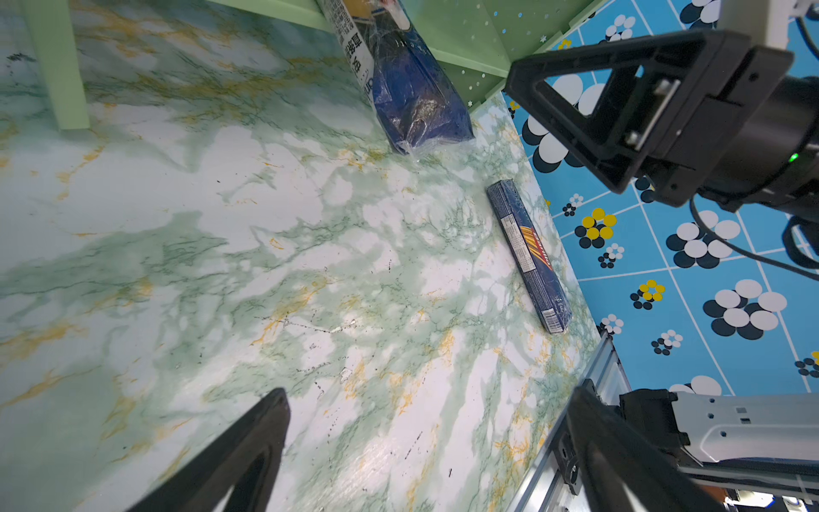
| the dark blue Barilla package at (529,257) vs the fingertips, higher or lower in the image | higher |
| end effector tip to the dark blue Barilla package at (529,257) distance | 17.5 inches |
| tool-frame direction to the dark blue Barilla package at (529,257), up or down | down |
